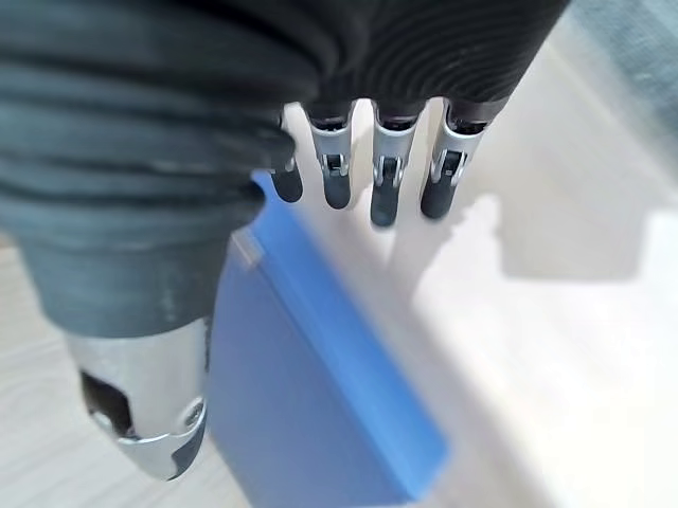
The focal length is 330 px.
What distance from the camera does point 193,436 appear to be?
8.5cm

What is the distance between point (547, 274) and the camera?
0.154 metres

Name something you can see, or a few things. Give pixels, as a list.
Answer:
- folder (317, 402)

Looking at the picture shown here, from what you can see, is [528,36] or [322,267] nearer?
[528,36]

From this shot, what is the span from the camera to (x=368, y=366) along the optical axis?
145mm

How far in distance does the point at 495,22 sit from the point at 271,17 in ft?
0.131

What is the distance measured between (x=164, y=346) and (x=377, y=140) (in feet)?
0.356

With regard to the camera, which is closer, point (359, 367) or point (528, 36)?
point (528, 36)

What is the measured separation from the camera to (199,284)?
62 millimetres

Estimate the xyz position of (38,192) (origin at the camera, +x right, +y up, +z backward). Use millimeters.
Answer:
(-39, 11, -46)

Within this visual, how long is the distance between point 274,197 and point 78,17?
0.166m

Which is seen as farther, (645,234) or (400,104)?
(645,234)

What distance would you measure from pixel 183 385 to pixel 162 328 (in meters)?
0.018

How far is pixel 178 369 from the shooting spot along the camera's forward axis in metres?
0.069

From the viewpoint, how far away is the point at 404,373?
0.557ft

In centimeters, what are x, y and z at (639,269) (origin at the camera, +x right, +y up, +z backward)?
(13.6, 0.0, -14.3)

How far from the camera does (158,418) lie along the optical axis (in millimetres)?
75

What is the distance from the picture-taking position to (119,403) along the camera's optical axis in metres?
0.071
